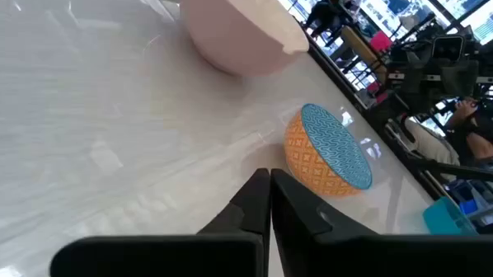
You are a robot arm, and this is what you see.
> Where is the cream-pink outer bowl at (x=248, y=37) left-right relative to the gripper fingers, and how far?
Left 7 millimeters
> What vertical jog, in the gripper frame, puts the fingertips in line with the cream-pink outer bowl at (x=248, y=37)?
Up 57 millimeters
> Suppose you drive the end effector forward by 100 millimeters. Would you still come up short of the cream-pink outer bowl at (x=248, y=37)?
Yep
